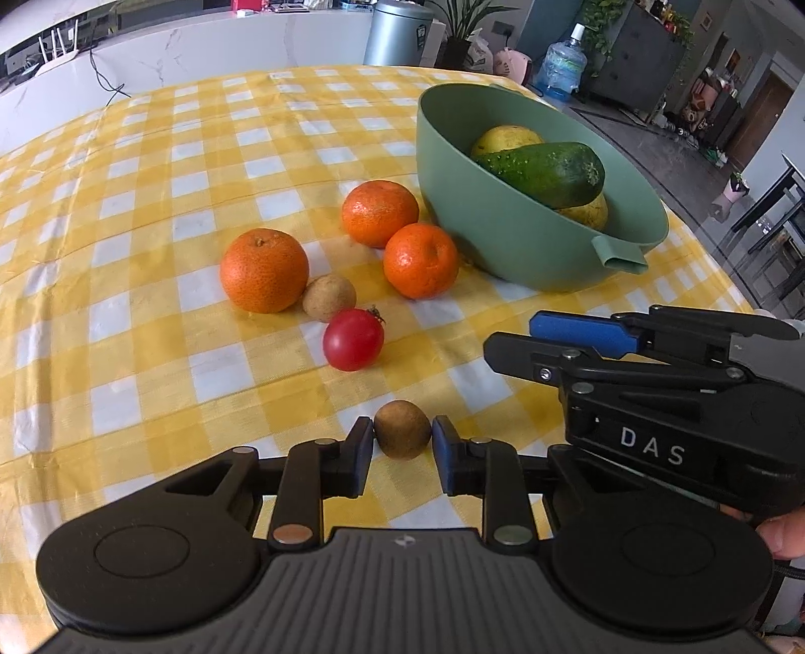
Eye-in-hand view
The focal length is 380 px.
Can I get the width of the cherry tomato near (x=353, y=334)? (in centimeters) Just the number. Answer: 2.9
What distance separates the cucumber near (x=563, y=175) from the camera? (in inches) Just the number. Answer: 5.5
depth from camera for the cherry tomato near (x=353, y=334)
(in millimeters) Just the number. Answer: 175
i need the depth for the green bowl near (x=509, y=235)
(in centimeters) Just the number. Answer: 19.4
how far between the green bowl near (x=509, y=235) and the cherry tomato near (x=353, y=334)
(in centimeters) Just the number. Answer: 10.0
